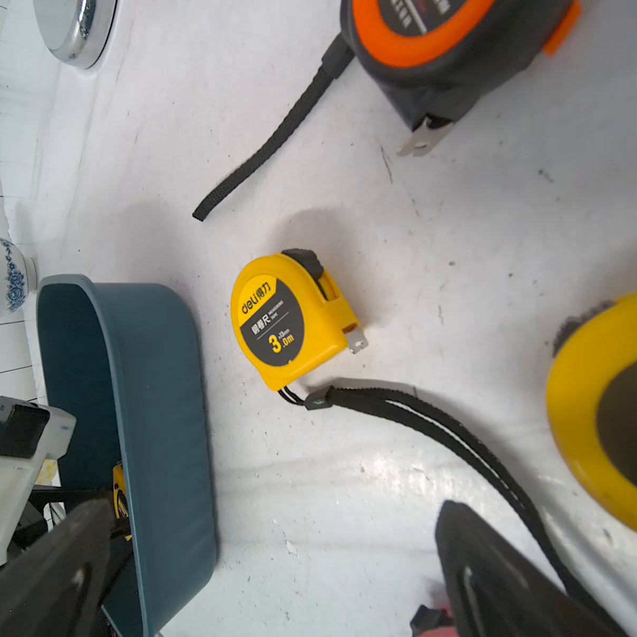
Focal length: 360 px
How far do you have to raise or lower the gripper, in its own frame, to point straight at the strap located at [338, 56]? The gripper should go 11.2 cm up.
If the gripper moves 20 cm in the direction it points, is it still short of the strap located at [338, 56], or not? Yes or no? no
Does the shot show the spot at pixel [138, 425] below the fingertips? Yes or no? No.
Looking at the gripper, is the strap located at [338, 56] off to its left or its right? Right, that's it.
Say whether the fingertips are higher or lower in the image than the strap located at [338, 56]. The fingertips are lower in the image.
